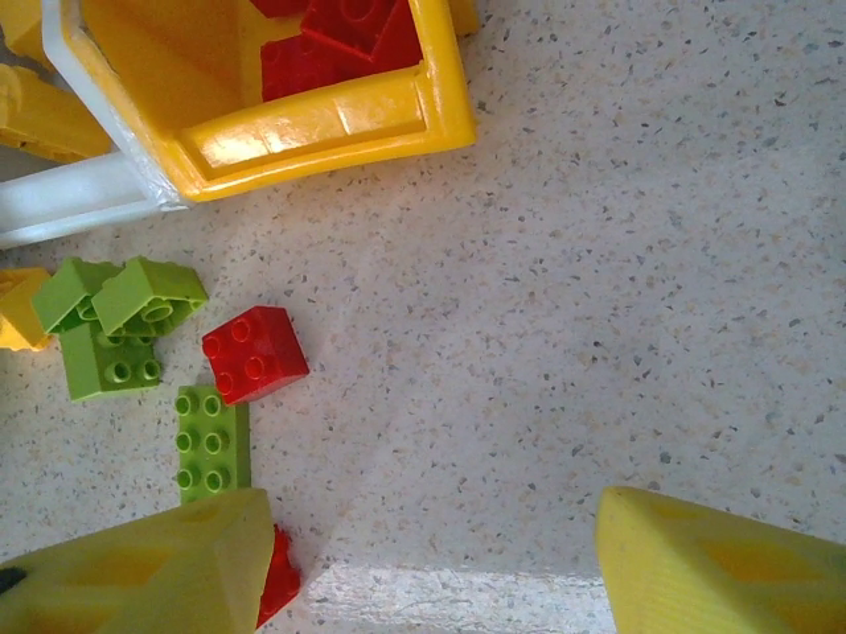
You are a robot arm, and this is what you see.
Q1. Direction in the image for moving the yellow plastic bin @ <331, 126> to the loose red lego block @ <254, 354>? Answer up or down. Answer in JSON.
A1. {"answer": "down"}

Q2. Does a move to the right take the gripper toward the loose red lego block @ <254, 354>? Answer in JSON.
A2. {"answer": false}

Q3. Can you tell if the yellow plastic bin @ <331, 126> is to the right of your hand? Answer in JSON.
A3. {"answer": false}

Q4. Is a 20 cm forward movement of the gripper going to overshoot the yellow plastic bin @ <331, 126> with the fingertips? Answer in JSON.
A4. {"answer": true}

